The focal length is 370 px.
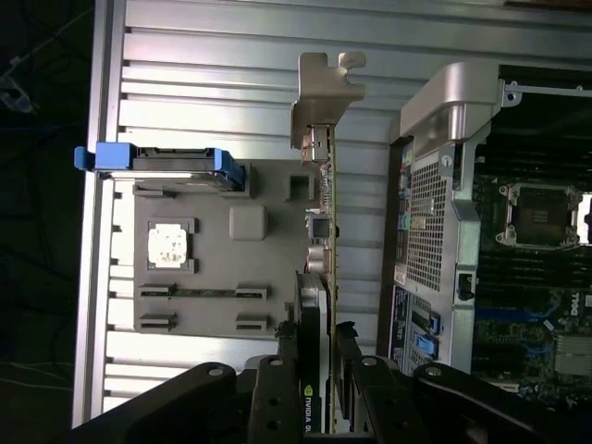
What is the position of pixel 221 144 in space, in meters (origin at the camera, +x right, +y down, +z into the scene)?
(-0.088, -0.098, 0.437)

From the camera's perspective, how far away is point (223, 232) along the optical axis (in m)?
0.431

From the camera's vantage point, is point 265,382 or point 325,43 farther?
point 325,43

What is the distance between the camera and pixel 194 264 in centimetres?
42.2

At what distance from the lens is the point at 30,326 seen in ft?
4.251

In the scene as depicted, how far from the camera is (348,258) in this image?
43.7cm

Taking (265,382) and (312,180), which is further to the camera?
(312,180)

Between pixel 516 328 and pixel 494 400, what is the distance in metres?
0.402

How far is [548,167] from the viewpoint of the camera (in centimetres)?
41.9

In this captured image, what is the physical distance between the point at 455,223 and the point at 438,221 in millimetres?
32

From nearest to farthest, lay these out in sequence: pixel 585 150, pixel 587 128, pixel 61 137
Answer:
pixel 587 128, pixel 585 150, pixel 61 137

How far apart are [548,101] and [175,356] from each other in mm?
461

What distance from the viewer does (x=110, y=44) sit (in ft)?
1.437

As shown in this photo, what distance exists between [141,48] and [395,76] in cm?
30.9

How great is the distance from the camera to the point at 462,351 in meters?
0.270

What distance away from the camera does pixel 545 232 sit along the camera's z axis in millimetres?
420

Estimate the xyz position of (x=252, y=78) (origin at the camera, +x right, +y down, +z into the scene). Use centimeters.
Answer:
(-5.2, -17.8, 43.6)

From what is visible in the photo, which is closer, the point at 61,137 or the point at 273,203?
the point at 273,203

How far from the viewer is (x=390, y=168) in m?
0.421

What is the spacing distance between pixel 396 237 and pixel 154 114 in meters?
0.324

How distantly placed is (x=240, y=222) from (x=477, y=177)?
0.952 ft

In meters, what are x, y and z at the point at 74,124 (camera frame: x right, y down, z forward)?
(-0.771, -0.357, 1.260)

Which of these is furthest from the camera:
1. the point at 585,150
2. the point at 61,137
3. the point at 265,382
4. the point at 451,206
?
the point at 61,137
